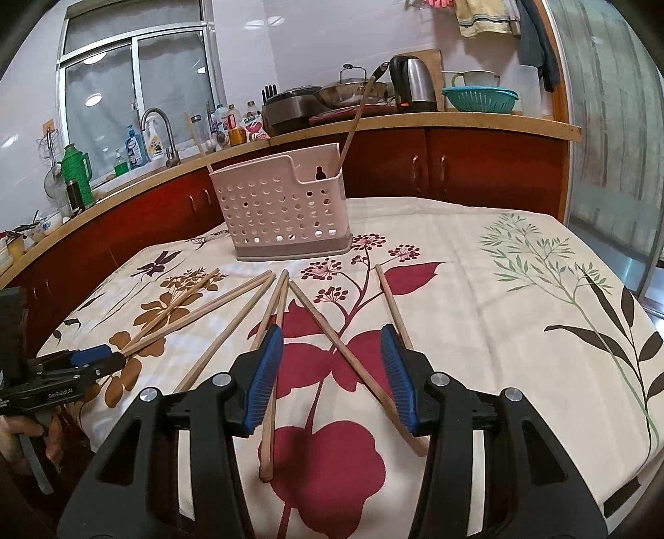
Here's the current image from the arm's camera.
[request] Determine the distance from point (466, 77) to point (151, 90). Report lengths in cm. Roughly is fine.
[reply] My estimate is 176 centimetres.
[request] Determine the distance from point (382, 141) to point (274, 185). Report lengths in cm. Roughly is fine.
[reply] My estimate is 50 centimetres.
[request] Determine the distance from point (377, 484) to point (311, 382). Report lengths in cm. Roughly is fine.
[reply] My estimate is 10 centimetres.
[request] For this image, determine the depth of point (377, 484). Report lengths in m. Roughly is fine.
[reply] 0.11 metres, roughly.
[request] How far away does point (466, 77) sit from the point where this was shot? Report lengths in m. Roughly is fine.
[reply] 0.66 metres or so.
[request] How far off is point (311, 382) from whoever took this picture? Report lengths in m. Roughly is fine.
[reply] 0.18 metres or so.
